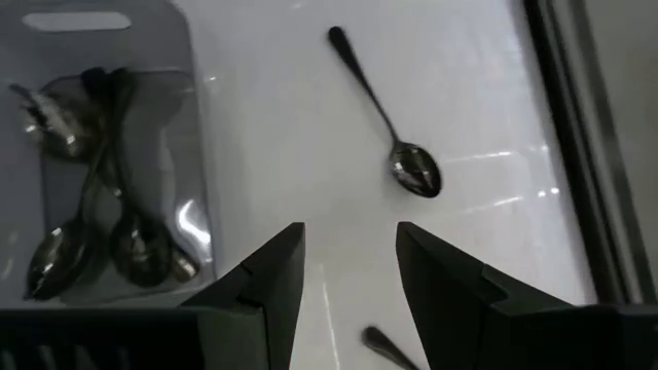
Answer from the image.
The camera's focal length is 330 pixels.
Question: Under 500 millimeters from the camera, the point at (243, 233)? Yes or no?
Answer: yes

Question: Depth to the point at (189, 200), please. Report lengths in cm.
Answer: 26.1 centimeters

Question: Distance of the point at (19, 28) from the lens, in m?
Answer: 0.200 meters

